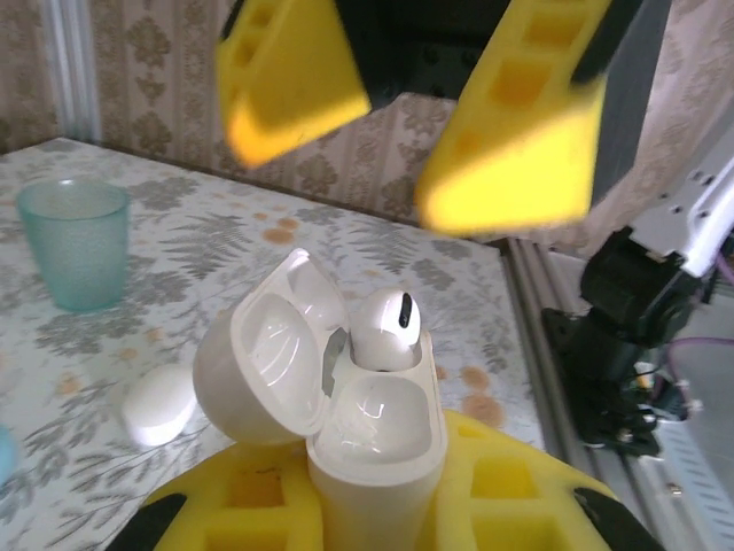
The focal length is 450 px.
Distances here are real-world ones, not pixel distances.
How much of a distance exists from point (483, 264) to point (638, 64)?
1.819 feet

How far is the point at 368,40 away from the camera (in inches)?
6.24

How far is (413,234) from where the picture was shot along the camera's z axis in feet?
2.18

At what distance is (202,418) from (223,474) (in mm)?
286

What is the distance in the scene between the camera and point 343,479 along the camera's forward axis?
5.9 cm

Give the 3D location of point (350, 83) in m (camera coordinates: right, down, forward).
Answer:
(-0.007, -0.069, 0.158)

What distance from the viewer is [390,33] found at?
0.536 feet

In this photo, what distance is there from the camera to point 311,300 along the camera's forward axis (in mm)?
95

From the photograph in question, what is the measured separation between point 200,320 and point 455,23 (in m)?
0.35

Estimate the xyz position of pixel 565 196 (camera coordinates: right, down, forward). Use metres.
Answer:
(0.041, -0.017, 0.093)

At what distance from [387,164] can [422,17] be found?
55.9 centimetres

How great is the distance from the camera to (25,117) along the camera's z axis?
0.64 meters

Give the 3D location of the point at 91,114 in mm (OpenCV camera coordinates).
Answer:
(-456, -264, 720)

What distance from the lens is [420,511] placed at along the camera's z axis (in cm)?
6.2

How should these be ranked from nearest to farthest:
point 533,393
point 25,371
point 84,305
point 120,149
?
point 25,371 < point 84,305 < point 533,393 < point 120,149

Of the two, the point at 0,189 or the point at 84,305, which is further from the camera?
the point at 0,189

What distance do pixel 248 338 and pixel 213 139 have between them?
737 mm

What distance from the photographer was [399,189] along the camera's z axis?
721 millimetres

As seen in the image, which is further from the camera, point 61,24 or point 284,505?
point 61,24

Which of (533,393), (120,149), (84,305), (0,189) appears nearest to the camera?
(84,305)

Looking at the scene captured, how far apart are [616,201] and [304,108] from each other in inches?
26.66

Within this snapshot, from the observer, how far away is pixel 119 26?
2.149 ft

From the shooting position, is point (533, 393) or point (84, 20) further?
point (84, 20)
